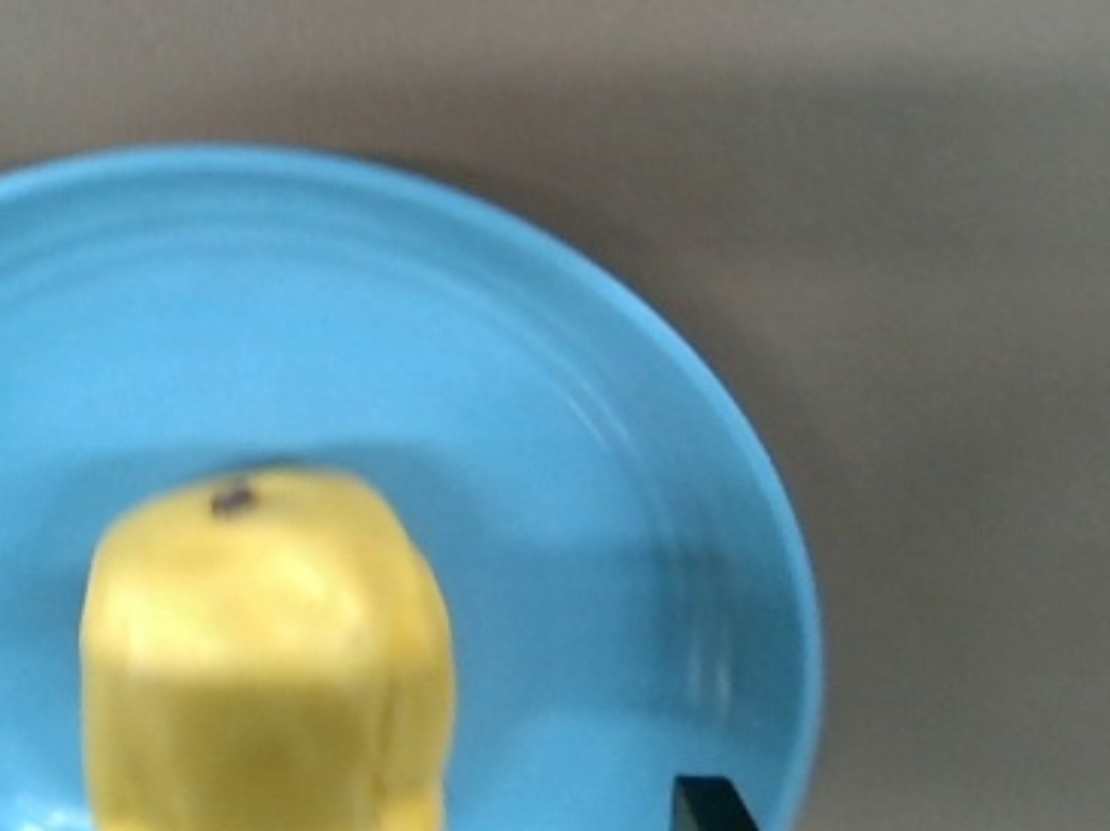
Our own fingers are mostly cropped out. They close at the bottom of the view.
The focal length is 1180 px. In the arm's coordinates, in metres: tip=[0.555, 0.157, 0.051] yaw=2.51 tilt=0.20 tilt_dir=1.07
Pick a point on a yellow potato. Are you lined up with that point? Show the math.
Yellow potato: pixel (268, 647)
Going straight down, the gripper lands at: (338, 756)
Error right in the picture ~ -0.009 m
Error up in the picture ~ 0.018 m
Picture right, in the arm's axes = (cos(yaw), sin(yaw)) = (cos(2.51), sin(2.51)) = (-0.807, 0.590)
Picture up, in the arm's axes = (-sin(yaw), cos(yaw)) = (-0.590, -0.807)
Move = error right * picture right + error up * picture up = -0.009 * (-0.807, 0.590) + 0.018 * (-0.590, -0.807) = (-0.003, -0.020) m
New position = tip + move = (0.555, 0.157) + (-0.003, -0.020) = (0.552, 0.137) m
Length of the move = sqrt((-0.003)**2 + (-0.020)**2) = 0.02022 m
Lined up (within 0.02 m)? 0.02022 >= 0.02, so no
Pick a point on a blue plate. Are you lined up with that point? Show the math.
Blue plate: pixel (74, 338)
Going straight down, the gripper lands at: (338, 756)
Error right in the picture ~ -0.043 m
Error up in the picture ~ 0.053 m
Picture right, in the arm's axes = (cos(yaw), sin(yaw)) = (cos(2.51), sin(2.51)) = (-0.807, 0.590)
Picture up, in the arm's axes = (-sin(yaw), cos(yaw)) = (-0.590, -0.807)
Move = error right * picture right + error up * picture up = -0.043 * (-0.807, 0.590) + 0.053 * (-0.590, -0.807) = (0.003, -0.068) m
New position = tip + move = (0.555, 0.157) + (0.003, -0.068) = (0.558, 0.089) m
Length of the move = sqrt(0.003**2 + (-0.068)**2) = 0.068 m
Lined up (within 0.02 m)? 0.068 >= 0.02, so no
